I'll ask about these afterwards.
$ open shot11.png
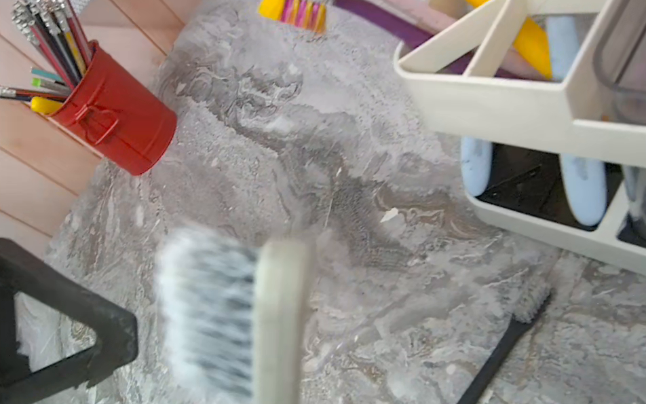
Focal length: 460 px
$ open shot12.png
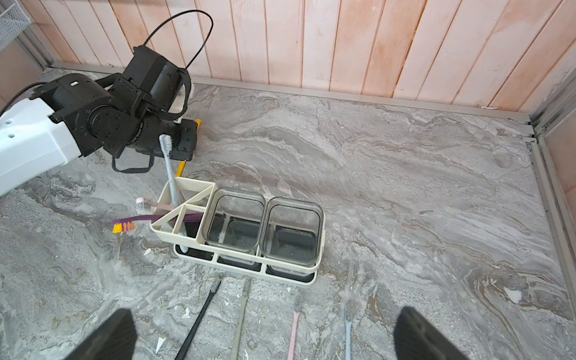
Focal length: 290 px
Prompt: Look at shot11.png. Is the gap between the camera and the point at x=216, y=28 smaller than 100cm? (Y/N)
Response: Y

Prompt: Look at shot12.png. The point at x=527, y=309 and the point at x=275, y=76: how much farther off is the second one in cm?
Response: About 21.8cm

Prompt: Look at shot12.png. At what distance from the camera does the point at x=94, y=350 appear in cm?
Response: About 7.5cm

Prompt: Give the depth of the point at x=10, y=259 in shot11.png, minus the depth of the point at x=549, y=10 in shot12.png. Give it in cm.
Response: -30.6cm

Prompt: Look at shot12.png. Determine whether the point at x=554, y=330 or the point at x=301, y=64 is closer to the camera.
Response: The point at x=554, y=330

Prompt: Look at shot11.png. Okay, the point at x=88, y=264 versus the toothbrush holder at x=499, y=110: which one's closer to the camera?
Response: The toothbrush holder at x=499, y=110

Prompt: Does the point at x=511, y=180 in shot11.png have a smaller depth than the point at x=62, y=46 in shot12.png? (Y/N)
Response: Y

